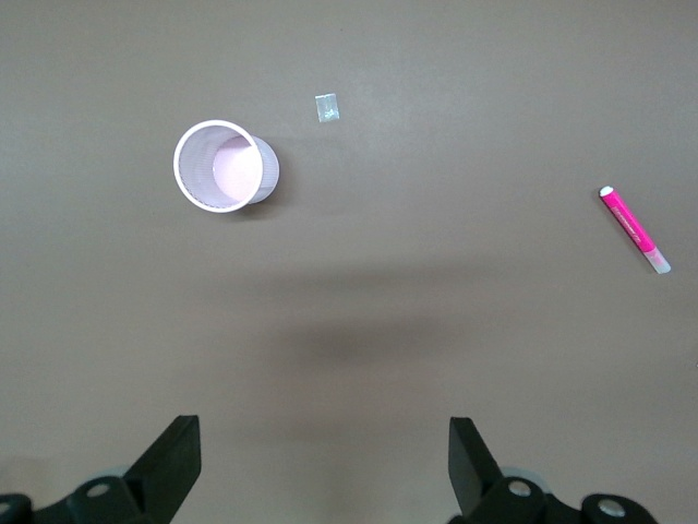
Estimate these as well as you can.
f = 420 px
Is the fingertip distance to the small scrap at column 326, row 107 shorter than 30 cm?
No.
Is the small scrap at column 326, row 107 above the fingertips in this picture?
Yes.
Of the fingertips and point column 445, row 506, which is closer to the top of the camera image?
The fingertips.
